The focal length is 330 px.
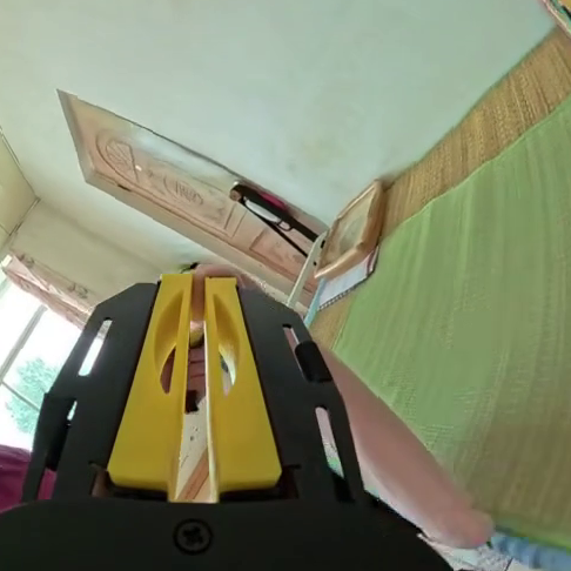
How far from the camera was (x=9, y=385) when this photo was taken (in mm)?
2888

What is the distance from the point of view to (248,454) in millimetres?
65

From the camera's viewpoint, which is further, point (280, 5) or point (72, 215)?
point (72, 215)

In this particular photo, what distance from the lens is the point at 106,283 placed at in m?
3.35

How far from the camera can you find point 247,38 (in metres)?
1.02

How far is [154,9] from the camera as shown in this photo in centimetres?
96.0

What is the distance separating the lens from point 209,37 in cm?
104.5

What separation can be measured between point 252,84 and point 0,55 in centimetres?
177.1

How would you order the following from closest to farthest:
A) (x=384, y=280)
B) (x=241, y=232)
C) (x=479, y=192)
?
(x=479, y=192) < (x=384, y=280) < (x=241, y=232)

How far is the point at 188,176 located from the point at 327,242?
3.402 ft

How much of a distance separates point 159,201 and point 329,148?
1.68 m

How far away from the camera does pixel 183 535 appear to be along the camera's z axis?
0.147 feet

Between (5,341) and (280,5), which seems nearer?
(280,5)

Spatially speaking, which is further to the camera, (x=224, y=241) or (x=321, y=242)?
(x=224, y=241)

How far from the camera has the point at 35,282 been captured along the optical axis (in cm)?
304.1

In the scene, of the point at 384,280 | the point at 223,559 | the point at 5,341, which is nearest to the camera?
the point at 223,559

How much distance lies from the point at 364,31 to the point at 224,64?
575 mm

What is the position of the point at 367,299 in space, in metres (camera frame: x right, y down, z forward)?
(0.288, 0.046, 1.168)

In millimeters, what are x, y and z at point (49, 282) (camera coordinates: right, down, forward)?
(-2604, -31, 3055)

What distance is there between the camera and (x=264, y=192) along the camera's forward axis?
72.10 inches

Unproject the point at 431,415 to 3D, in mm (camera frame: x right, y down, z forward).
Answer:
(300, 249, 611)

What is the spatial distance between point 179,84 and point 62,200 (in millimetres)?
2640

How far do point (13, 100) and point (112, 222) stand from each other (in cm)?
156.7
